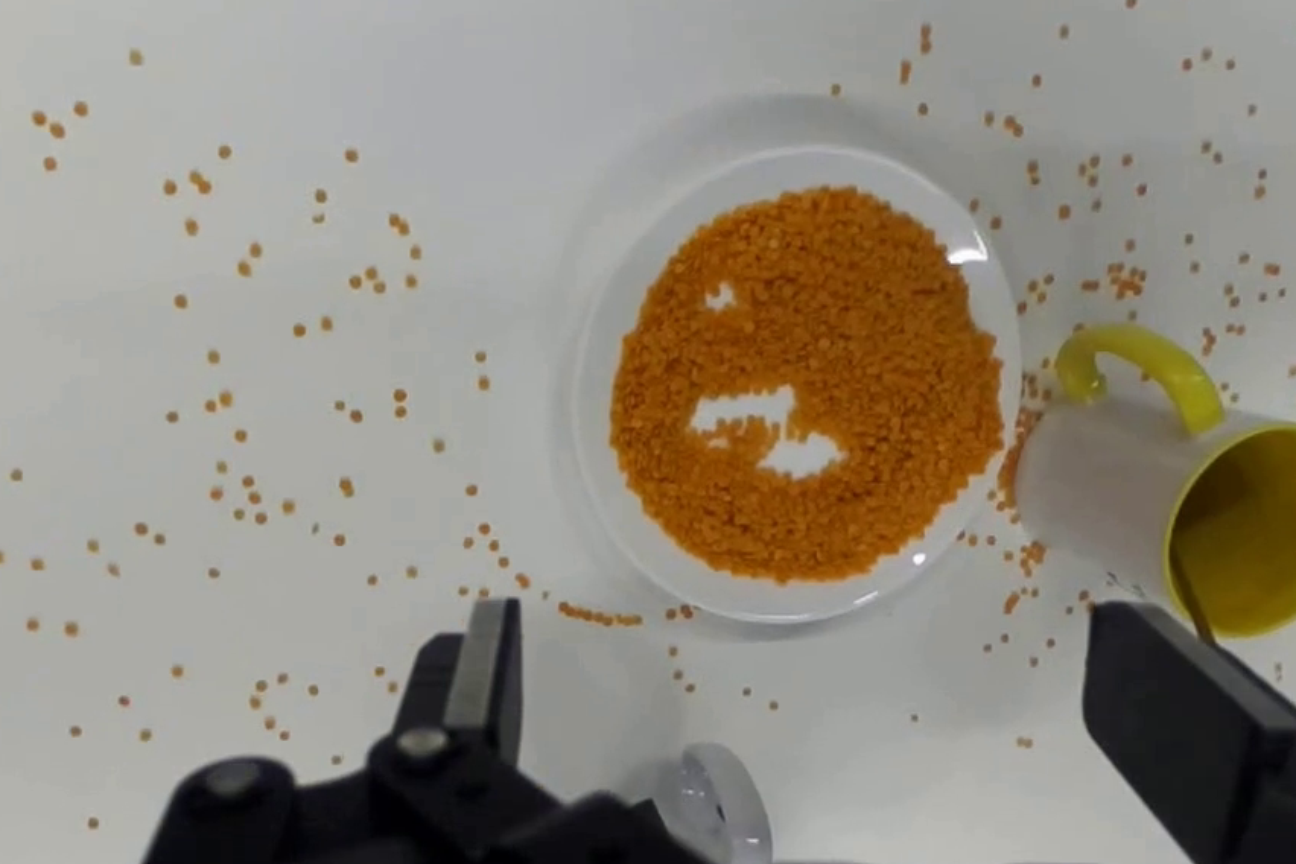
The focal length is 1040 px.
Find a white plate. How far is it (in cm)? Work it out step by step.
Position in the image: (823, 165)
Edges: (640, 571), (956, 203)
Apparent span = √((956 - 640)² + (571 - 203)²) = 485 px
Physical span ≈ 18.7 cm
Depth = focal length × physical span / apparent span = 1040 × 18.7 / 485 = 40.1 cm
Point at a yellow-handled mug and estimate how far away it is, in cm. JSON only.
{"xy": [1120, 461], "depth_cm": 39.7}
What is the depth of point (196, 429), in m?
0.378
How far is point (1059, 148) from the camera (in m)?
0.420
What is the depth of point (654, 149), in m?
0.386
